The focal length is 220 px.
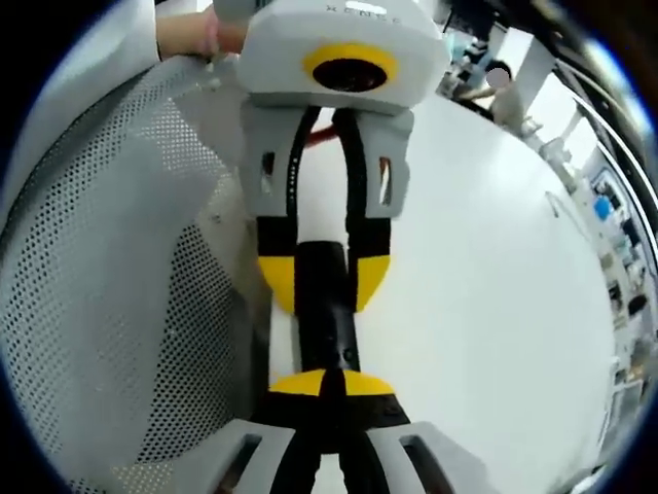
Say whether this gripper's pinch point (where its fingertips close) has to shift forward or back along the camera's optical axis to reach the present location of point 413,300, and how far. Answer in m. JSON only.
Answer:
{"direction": "forward", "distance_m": 0.035}

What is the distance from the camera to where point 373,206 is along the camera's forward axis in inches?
4.11

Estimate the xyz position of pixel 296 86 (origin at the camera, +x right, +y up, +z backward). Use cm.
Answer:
(-1.3, 6.6, -6.1)

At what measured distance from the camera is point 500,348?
5.92 inches

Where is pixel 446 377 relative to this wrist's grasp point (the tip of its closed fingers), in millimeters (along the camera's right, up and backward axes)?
(81, -35, -9)

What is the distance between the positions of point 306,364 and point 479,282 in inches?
7.05

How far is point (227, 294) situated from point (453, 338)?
0.622 ft

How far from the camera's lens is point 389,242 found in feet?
0.372

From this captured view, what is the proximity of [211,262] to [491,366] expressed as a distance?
0.868 feet

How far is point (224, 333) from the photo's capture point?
0.150 meters

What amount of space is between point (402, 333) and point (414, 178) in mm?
179

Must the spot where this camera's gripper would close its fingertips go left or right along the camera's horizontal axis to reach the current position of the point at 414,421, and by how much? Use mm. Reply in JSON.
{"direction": "right", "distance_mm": 51}

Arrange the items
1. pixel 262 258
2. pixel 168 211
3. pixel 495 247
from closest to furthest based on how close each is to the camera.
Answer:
pixel 262 258
pixel 168 211
pixel 495 247

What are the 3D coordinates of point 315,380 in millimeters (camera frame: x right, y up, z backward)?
(-7, -51, -85)

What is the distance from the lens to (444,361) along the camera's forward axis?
14.2 cm

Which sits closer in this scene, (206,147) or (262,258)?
(262,258)

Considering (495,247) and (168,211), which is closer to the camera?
(168,211)

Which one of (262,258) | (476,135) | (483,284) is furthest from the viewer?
(476,135)

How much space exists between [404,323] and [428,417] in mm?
80

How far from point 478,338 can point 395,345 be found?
3.41 inches

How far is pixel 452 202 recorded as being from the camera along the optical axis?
0.224 meters

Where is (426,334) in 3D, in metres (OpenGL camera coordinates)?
(0.075, -0.056, -0.151)

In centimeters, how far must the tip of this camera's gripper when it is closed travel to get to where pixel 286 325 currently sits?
4.5

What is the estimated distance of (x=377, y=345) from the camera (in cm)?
14.4

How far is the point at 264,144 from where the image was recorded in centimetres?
8.7

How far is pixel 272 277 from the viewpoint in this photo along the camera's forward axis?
11.3 cm

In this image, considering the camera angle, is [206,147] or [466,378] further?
[206,147]
